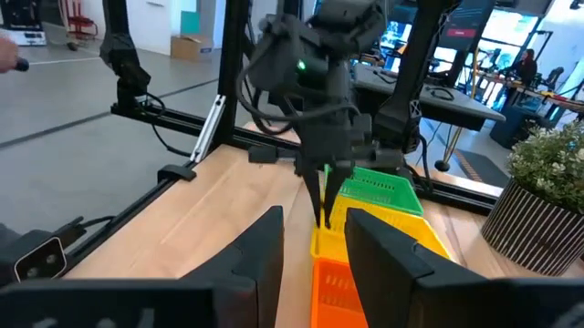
With the orange basket at x=335, y=308 as the fixed target, is the yellow basket at x=331, y=241 moved down or up in the image?
Answer: Down
From the camera's view, does the gripper sit left or right of the green basket at x=378, y=188?
Answer: Left
In the camera view, which horizontal direction from the orange basket at x=335, y=308 is the gripper in?
Answer: Left
Should the gripper move right or left so that it ends up closer to the yellow basket at x=331, y=241?
Answer: Right
Image question: is the orange basket at x=335, y=308 up or down from the green basket at x=378, y=188?
Answer: Down
Is the green basket at x=378, y=188 a place that the orange basket at x=335, y=308 reaches by moving closer to the camera or farther from the camera?
Answer: Farther
Suppose the gripper extends 600 mm forward. Do the fingertips end up beyond the point level with the yellow basket at x=331, y=241?
Answer: Yes
